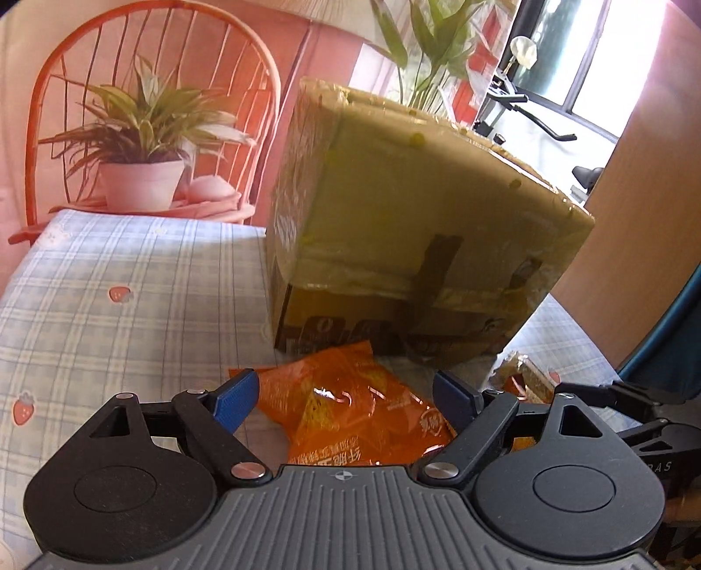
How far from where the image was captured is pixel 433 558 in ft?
0.118

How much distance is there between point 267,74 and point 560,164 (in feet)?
4.257

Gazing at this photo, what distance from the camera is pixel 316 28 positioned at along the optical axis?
14.79 inches

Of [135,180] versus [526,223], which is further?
[135,180]

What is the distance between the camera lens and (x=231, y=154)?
0.472m

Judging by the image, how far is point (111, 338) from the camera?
238mm

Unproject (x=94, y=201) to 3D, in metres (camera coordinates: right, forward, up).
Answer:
(-0.382, 0.381, 0.146)

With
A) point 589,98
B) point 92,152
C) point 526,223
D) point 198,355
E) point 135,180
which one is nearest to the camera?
point 526,223

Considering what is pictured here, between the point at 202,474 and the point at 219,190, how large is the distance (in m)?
0.528

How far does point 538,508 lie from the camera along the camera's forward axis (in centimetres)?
4.0

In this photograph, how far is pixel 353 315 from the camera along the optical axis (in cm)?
27.5

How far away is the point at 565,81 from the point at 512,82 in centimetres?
35.4

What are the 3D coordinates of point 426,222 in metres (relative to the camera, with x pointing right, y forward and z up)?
(0.059, 0.223, 0.052)

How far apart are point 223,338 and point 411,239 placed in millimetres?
185

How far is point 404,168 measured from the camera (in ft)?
0.629

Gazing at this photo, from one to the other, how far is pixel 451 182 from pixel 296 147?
0.129 m

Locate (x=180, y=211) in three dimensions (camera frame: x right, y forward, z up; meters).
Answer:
(-0.267, 0.478, 0.139)

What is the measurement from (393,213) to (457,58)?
0.578 m

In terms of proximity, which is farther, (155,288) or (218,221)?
(218,221)

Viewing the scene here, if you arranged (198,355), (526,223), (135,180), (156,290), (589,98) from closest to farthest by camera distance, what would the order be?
(526,223) < (198,355) < (156,290) < (135,180) < (589,98)

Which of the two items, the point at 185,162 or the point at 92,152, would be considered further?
the point at 185,162

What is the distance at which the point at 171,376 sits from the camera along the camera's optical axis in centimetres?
23.7

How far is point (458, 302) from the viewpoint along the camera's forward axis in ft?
0.942
